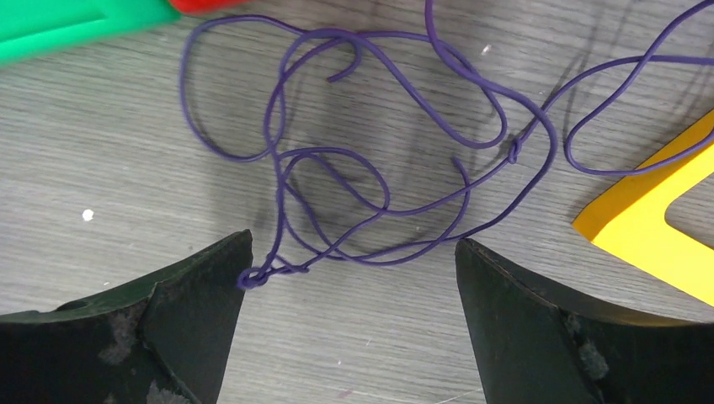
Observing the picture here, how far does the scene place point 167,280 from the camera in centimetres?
9.4

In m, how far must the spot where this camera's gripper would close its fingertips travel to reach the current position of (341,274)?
0.022

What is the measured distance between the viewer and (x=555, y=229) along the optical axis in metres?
0.155

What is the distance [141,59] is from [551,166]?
0.526 ft

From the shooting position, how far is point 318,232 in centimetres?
15.5

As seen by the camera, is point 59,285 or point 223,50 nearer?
point 223,50

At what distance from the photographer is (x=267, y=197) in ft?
0.494

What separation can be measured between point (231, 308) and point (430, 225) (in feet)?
0.278

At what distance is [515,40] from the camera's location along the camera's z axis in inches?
4.98

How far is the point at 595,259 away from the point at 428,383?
0.336ft

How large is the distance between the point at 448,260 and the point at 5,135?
187mm

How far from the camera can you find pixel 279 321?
176 millimetres

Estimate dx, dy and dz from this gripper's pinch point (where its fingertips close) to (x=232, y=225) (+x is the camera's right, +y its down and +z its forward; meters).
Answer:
(-0.051, -0.007, 0.006)

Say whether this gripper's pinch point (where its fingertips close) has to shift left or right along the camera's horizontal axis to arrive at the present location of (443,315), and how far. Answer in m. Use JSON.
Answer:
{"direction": "right", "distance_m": 0.043}

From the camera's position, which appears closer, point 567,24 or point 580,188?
point 567,24

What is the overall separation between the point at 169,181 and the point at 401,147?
95mm

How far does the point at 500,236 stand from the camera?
157 millimetres

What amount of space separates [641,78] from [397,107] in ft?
0.291

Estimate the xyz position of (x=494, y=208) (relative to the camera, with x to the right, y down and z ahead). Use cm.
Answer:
(5.6, 0.2, 15.1)

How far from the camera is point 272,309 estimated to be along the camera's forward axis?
173 mm

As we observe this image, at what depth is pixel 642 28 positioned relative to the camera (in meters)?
0.124

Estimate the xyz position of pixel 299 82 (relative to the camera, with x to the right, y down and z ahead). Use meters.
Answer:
(-0.022, -0.044, 0.133)

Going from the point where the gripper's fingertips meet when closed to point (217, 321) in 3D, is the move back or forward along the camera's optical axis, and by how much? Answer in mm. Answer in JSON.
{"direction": "back", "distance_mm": 34}

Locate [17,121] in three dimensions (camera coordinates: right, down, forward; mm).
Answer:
(-132, -32, 140)

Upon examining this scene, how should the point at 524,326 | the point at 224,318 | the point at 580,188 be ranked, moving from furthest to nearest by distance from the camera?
the point at 580,188 → the point at 224,318 → the point at 524,326

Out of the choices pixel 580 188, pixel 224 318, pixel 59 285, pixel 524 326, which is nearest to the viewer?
pixel 524 326

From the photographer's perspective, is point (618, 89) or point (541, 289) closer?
point (541, 289)
